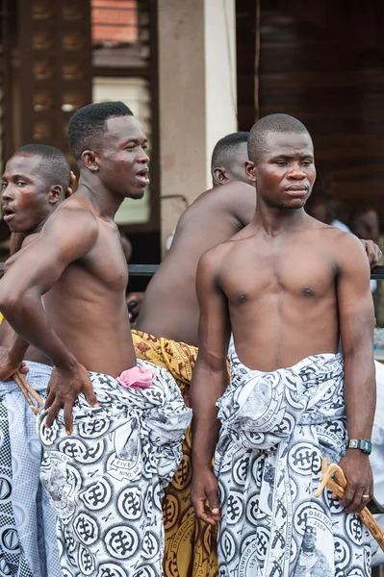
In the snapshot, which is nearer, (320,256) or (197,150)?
(320,256)

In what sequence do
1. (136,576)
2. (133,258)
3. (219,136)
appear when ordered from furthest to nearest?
(133,258) > (219,136) > (136,576)

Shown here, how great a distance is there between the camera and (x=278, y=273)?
628 centimetres

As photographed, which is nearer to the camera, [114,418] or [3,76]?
[114,418]

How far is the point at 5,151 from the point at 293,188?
26.1 ft

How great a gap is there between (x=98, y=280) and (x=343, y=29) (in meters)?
7.77

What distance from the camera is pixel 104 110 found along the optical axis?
6.55 metres

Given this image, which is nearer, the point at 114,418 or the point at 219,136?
the point at 114,418

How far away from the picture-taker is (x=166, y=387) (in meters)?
6.42

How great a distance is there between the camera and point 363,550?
6.06 meters

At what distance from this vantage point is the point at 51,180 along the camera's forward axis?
7475mm

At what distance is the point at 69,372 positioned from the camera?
236 inches

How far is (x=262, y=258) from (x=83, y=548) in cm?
123

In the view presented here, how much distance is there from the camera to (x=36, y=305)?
5.72 meters

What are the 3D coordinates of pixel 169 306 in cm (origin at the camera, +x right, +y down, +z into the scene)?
(-9, 8, 741)

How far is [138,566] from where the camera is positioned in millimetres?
6009

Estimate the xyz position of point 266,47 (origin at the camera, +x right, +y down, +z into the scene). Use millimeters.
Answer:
(572, -1862, 13519)

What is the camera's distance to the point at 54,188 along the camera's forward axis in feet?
24.5

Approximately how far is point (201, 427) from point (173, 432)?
23 cm

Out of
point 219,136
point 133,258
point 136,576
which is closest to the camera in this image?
point 136,576

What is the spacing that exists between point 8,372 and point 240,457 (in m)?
1.04

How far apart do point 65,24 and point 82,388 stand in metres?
7.77

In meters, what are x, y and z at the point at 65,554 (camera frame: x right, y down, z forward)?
(-0.45, 0.94, 6.18)
